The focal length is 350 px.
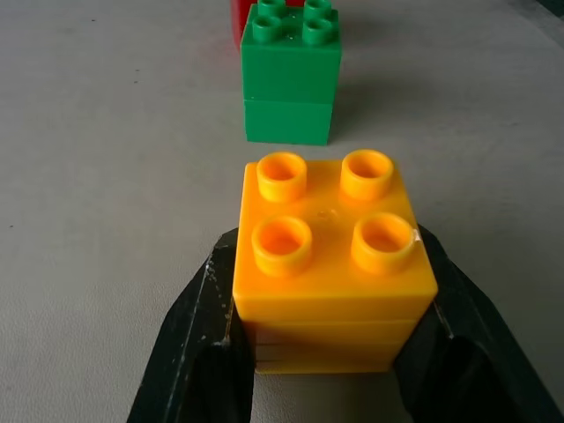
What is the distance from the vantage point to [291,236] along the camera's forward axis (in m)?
0.064

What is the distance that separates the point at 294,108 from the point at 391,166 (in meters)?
0.061

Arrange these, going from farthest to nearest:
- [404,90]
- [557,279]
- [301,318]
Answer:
[404,90]
[557,279]
[301,318]

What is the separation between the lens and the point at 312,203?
7.2cm

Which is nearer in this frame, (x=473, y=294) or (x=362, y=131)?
(x=473, y=294)

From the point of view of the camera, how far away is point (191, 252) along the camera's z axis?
102 millimetres

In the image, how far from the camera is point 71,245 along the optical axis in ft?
0.342

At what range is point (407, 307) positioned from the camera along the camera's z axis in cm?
6.1

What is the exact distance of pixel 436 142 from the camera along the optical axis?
13.7 centimetres

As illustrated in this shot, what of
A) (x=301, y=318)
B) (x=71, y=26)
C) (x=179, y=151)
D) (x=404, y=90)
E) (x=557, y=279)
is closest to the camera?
(x=301, y=318)

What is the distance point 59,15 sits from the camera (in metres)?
0.205

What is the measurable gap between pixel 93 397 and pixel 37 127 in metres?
0.114

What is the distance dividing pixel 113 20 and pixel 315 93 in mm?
156

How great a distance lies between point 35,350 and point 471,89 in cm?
19.1

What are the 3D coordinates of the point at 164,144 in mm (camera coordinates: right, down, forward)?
(-45, -27, 133)

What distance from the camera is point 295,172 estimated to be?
0.075 metres

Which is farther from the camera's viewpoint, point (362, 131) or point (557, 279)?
point (362, 131)

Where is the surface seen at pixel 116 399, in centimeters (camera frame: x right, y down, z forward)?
(-3.7, 4.2, 7.7)

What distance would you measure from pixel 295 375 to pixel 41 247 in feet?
0.277

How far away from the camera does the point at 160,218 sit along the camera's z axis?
0.363 feet

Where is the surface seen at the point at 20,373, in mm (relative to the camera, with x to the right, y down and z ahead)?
(-62, 38, 81)

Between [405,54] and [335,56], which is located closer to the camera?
[335,56]

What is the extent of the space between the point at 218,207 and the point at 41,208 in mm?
58
